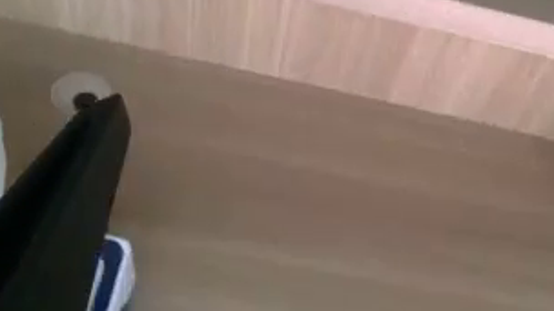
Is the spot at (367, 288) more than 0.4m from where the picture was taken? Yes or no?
Yes
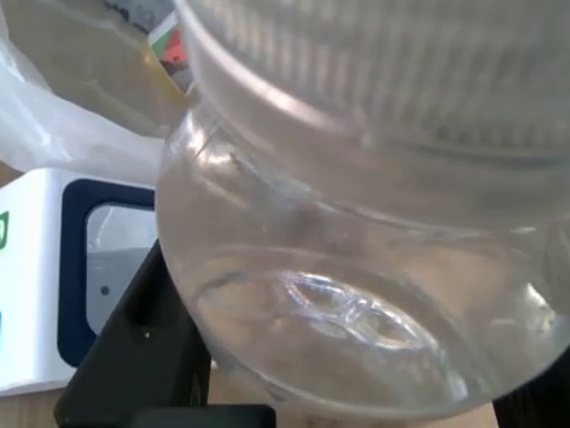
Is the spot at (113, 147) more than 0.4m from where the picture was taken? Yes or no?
No
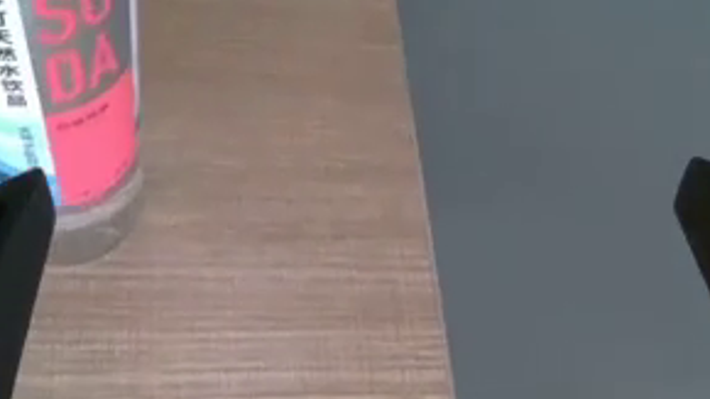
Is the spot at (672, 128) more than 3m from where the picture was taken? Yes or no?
No
